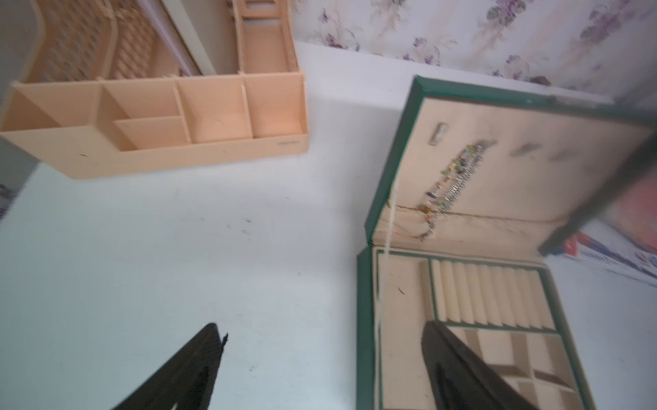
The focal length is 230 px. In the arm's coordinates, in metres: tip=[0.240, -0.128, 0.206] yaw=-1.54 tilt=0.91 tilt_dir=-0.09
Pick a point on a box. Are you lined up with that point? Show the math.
Box: pixel (559, 151)
Spot straight below the gripper: (298, 321)
Gap right in the image ≈ 0.228 m
Gap up in the image ≈ 0.136 m
Image right, in the arm's axes = (cos(yaw), sin(yaw)) = (cos(-1.54), sin(-1.54)) = (0.031, -1.000)
Image up, in the arm's axes = (-sin(yaw), cos(yaw)) = (1.000, 0.031)
Move = gap right × image right + gap up × image up = 0.228 × (0.031, -1.000) + 0.136 × (1.000, 0.031) = (0.143, -0.224) m
Target = tip + move = (0.240, -0.128) + (0.143, -0.224) = (0.383, -0.352) m
Length of the move = √(0.143² + (-0.224)²) = 0.266 m
Lined up (within 0.02 m)? 0.266 ≥ 0.02, so no
